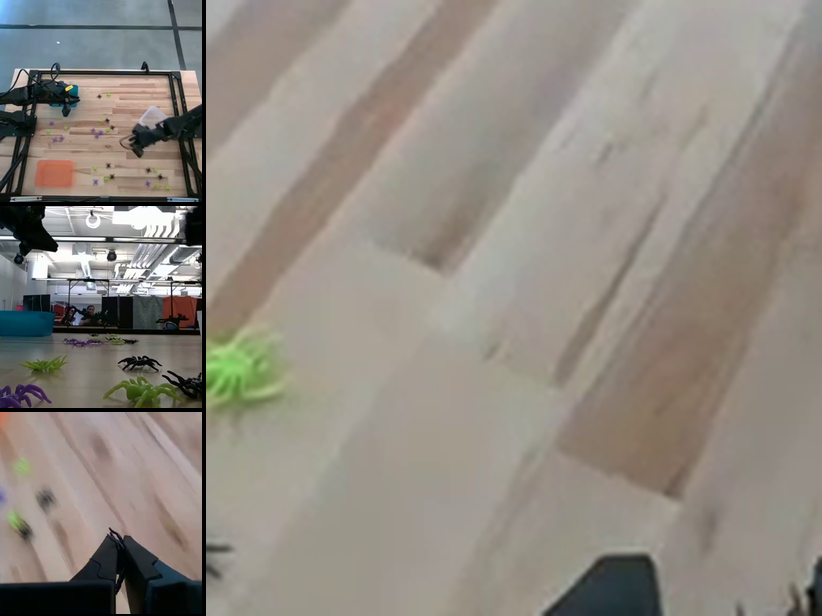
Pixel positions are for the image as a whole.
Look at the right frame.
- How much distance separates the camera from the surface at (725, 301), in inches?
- Looks like 17 in.
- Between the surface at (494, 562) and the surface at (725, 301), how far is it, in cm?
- Just about 13 cm.
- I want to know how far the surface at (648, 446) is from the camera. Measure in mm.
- The depth is 398 mm.
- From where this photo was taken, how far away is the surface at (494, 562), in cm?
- Looks like 37 cm.
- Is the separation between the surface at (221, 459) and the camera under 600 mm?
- yes
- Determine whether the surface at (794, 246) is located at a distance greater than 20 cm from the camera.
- yes
